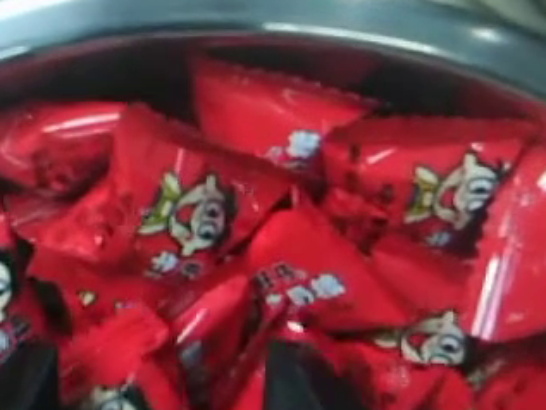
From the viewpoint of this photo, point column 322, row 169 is 0.13 meters away.
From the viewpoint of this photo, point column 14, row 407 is 0.09 meters away.
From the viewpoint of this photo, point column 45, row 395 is 0.10 meters away.
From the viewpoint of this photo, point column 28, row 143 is 0.12 meters away.
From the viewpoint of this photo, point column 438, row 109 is 0.13 meters away.
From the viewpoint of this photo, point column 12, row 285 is 0.13 meters away.
